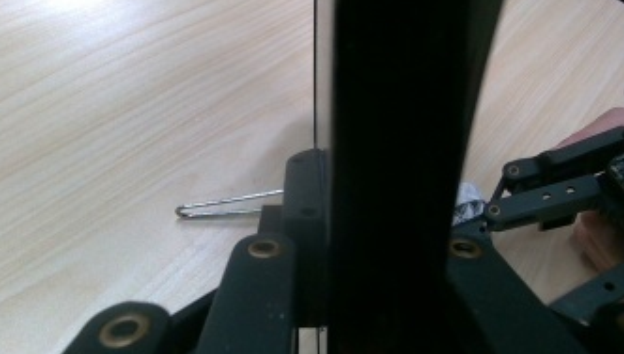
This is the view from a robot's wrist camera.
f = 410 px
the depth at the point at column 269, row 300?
about 63 millimetres
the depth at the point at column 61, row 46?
about 254 millimetres
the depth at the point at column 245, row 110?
about 258 millimetres
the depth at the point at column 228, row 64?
about 274 millimetres
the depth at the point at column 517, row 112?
about 304 millimetres
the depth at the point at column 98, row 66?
about 252 millimetres
